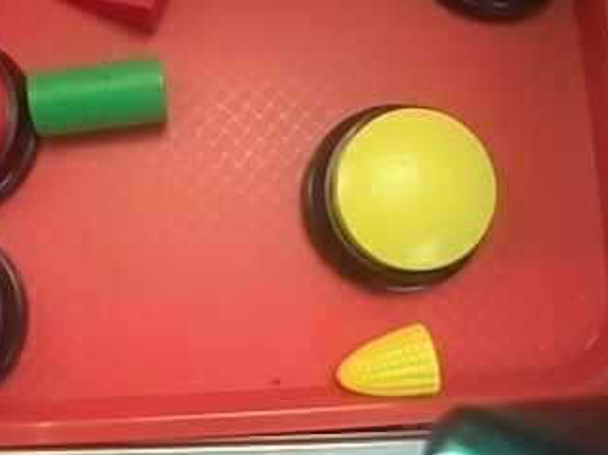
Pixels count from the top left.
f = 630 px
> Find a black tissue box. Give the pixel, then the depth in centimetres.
I'd need a view that shows the black tissue box, and this one doesn't.
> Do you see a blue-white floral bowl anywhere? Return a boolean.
false
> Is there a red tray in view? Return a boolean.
true
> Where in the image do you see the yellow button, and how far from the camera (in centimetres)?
x=405, y=191, 28.0cm
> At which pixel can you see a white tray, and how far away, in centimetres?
I can't spot any white tray.
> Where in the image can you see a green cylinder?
x=98, y=94
